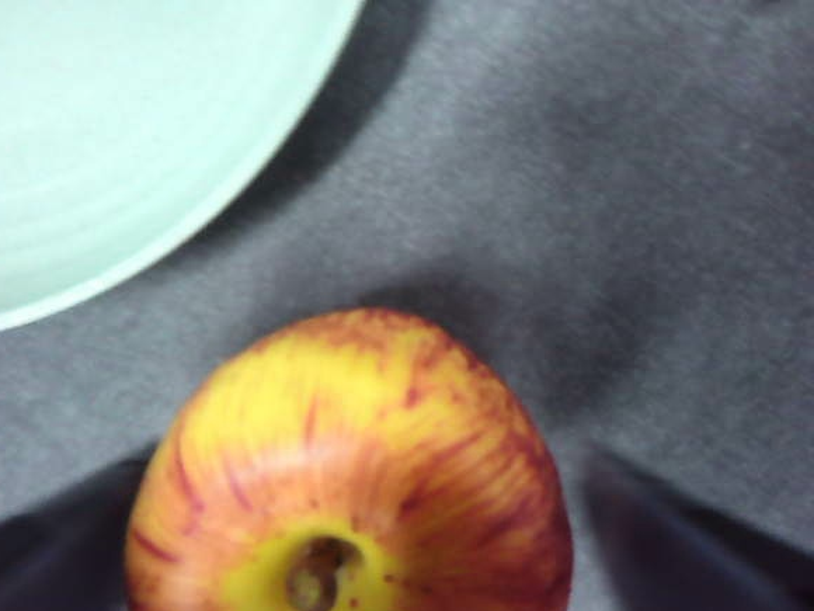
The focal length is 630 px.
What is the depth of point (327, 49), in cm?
11.4
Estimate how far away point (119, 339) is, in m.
0.148
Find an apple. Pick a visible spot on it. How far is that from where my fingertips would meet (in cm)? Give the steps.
Where the fingertips would meet: pixel (375, 457), depth ≈ 13.4 cm
Apple: pixel (352, 465), depth ≈ 8.2 cm
Ahead = object depth - fingertip depth = 8.2 - 13.4 = -5.2 cm
Right of the fingertips ≈ -0.3 cm
Down from the fingertips ≈ -0.9 cm
Distance = √(ahead² + right² + down²) = √((-5.2)² + (-0.3)² + (-0.9)²) = 5.3 cm
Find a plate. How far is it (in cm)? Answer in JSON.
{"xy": [70, 139], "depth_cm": 14.0}
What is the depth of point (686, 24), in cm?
13.4
